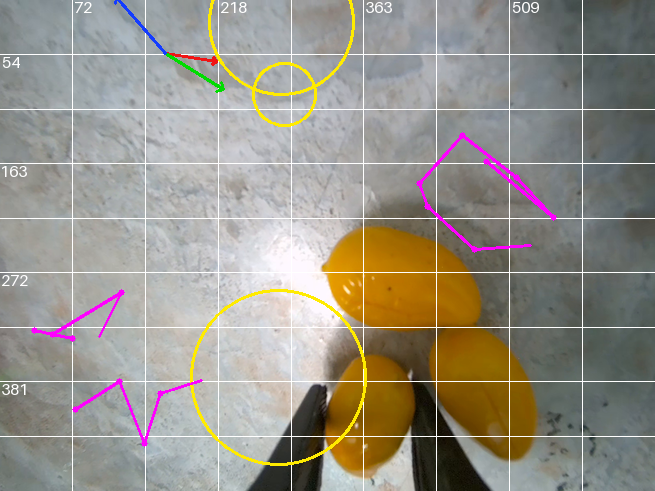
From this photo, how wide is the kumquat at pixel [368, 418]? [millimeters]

24mm

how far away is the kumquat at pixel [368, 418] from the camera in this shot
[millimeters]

76mm

